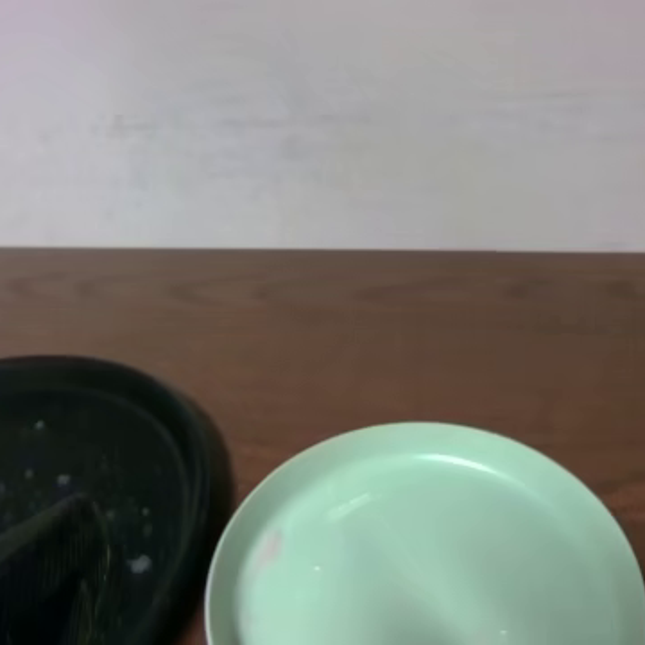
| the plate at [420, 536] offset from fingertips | 0.022 meters to the right / 0.154 meters down / 0.154 meters forward. |
